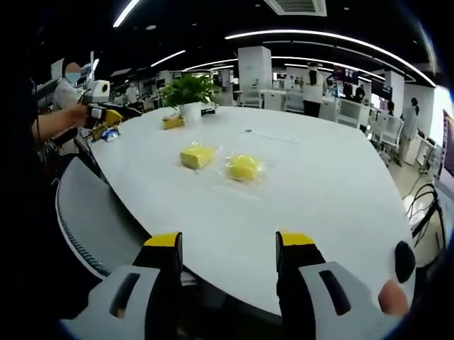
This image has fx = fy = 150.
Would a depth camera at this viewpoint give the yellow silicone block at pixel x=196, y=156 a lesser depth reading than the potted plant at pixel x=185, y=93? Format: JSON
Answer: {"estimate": "yes"}
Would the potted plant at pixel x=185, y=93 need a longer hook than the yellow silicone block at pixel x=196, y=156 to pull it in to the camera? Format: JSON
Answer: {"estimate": "yes"}
